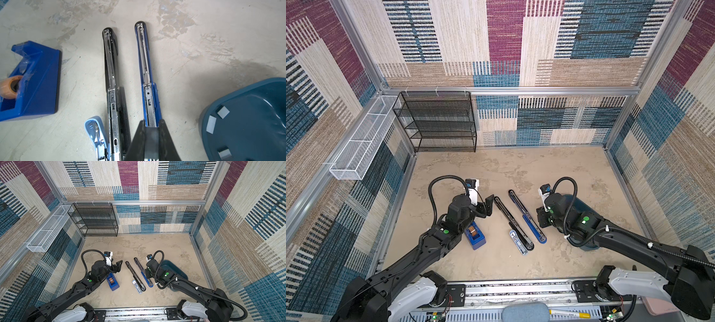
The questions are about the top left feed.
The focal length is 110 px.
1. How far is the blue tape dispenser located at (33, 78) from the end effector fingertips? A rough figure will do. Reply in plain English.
11 inches, roughly.
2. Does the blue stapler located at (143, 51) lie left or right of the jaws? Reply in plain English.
That's left.
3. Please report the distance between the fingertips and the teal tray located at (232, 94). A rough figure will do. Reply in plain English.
The fingertips are 5 inches from the teal tray located at (232, 94).
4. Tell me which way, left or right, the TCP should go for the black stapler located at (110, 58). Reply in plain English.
Left, as far as I can tell.
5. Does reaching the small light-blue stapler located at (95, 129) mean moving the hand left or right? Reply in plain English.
Left, no doubt.
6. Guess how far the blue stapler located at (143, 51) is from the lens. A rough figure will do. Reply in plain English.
Approximately 9 inches.
